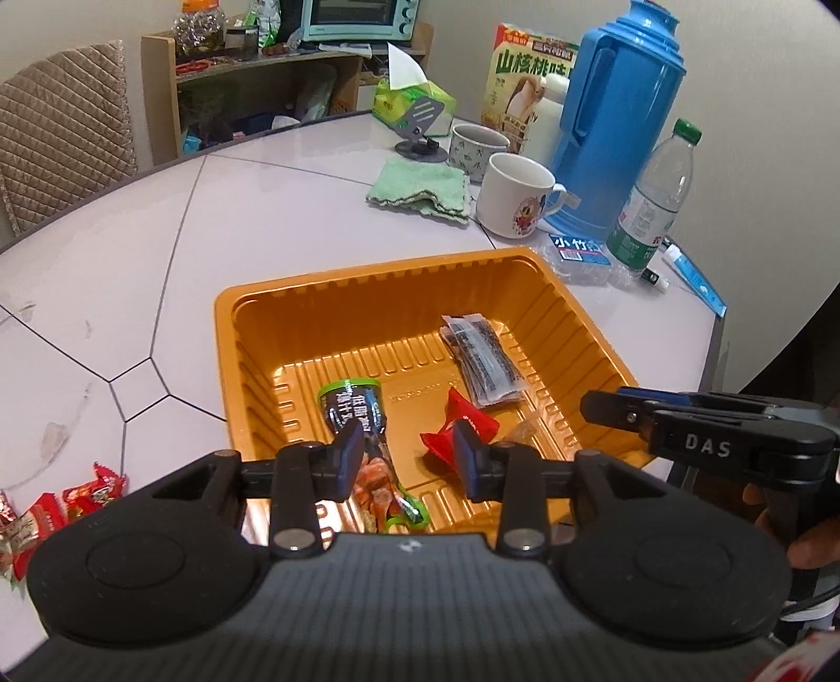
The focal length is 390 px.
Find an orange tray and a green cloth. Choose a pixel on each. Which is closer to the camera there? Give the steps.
Orange tray: pixel (290, 337), depth ≈ 28.6 cm
Green cloth: pixel (427, 188), depth ≈ 46.6 cm
Compare the depths: 28.6 < 46.6
Closer to the camera: orange tray
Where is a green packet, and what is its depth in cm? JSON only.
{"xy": [380, 496], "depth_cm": 22.5}
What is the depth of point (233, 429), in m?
0.19
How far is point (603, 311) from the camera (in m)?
0.42
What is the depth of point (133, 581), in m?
0.04
